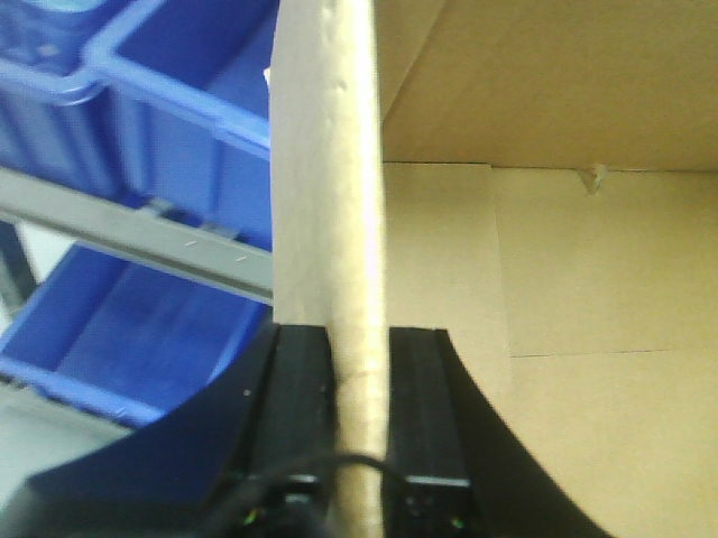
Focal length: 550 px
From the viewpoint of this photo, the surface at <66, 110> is 43.5 centimeters away.
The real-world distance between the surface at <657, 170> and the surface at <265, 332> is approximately 37.0 centimeters.
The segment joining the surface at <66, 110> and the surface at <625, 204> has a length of 41.7 centimeters.
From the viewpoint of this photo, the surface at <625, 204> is 37.5 centimeters away.
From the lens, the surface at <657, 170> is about 38.6 centimeters away.
